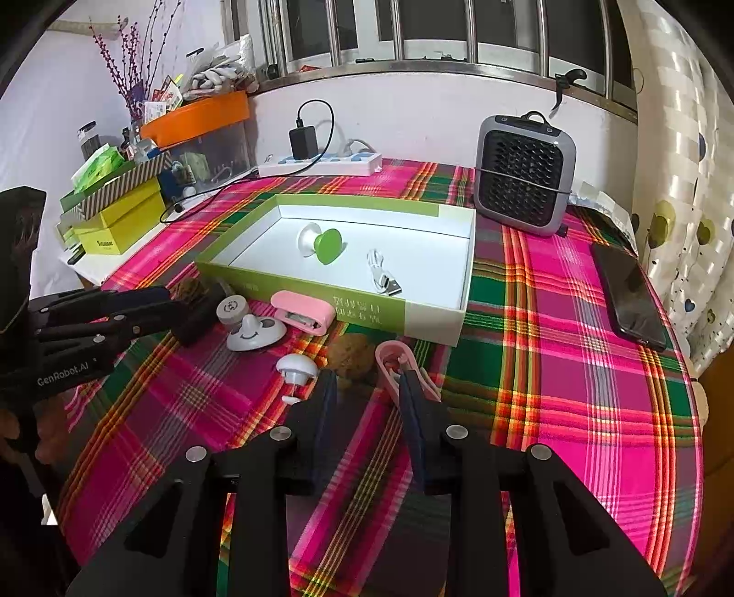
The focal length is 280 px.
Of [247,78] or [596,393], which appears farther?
[247,78]

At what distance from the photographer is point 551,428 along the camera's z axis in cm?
13.3

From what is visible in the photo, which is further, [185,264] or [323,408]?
[185,264]

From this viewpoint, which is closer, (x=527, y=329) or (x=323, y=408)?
(x=323, y=408)

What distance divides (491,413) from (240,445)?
0.152 metres

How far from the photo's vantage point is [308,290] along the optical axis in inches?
7.71

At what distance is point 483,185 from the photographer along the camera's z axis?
29.0cm

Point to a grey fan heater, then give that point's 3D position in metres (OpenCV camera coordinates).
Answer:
[523, 176], at (0.174, -0.145, 0.250)

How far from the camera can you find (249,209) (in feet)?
1.300

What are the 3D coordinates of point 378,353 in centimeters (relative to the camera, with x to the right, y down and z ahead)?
(0.8, 2.7, 16.6)

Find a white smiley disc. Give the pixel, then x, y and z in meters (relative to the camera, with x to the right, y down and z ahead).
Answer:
(256, 333), at (-0.073, 0.017, 0.179)

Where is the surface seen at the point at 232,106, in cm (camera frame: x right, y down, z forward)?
(-29.5, -44.6, 45.5)

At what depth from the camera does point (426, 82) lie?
0.397 m

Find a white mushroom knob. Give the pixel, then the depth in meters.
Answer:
[296, 367], 0.158 meters

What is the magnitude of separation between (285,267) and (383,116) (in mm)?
423

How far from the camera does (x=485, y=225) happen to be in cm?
30.6

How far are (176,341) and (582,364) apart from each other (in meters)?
0.332

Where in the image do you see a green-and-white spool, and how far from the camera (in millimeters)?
[320, 240], 243 millimeters

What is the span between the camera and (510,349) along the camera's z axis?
7.04 inches

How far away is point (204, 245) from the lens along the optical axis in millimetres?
331

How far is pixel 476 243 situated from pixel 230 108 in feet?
1.918

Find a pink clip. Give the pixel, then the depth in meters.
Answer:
(397, 362), 0.170 meters

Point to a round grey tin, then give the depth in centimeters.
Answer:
[232, 309], 20.3 centimeters
